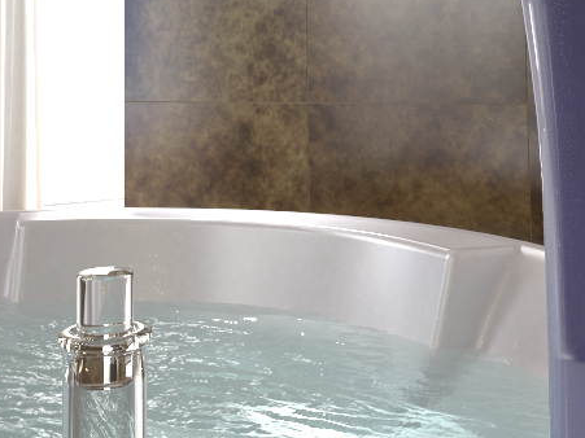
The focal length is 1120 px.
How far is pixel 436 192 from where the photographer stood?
2.74 metres

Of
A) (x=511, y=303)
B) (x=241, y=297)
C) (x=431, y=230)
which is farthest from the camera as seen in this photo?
(x=241, y=297)

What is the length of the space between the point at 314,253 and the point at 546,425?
0.65m

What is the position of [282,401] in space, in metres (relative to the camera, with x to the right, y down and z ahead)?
(-0.01, 0.21, 1.43)

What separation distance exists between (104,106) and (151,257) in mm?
2179

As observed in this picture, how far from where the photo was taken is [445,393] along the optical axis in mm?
1427

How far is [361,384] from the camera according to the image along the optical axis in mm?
1480

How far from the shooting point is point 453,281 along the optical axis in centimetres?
162

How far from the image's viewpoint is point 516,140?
8.59ft

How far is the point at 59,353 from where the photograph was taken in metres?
1.68

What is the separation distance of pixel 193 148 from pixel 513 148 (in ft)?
2.96

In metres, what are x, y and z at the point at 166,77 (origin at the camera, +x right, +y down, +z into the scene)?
(-0.35, -0.39, 3.10)

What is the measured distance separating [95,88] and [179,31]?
3.54 ft

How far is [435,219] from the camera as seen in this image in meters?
2.75

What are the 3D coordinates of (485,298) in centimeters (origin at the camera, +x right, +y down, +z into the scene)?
(27, 11, 163)

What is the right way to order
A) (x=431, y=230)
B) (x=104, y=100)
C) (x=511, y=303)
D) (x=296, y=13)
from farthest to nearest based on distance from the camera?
(x=104, y=100)
(x=296, y=13)
(x=431, y=230)
(x=511, y=303)

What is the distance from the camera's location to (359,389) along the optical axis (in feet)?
4.77

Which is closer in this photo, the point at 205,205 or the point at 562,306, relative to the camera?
the point at 562,306

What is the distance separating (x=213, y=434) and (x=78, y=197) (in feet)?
9.80

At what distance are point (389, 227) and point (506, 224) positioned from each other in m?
0.90

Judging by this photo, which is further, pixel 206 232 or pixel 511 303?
pixel 206 232

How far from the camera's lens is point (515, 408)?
1.35 m

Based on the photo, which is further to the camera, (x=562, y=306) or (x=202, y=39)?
(x=202, y=39)
